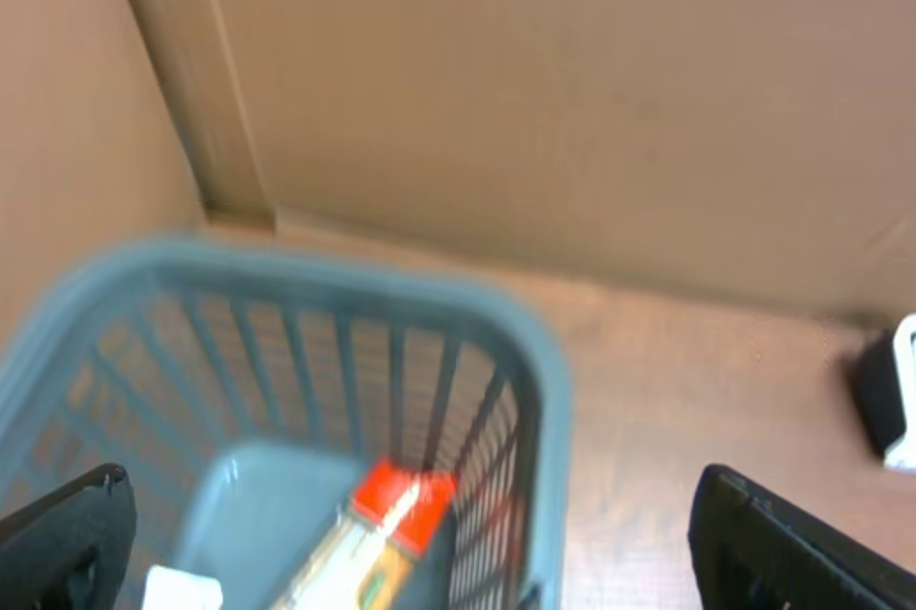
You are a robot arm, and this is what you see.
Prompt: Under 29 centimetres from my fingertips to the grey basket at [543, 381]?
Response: Yes.

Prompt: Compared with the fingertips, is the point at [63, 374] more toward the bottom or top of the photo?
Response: Top.

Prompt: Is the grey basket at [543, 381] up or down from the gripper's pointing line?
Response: Down.

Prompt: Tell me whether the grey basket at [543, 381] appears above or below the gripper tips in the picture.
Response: Above.

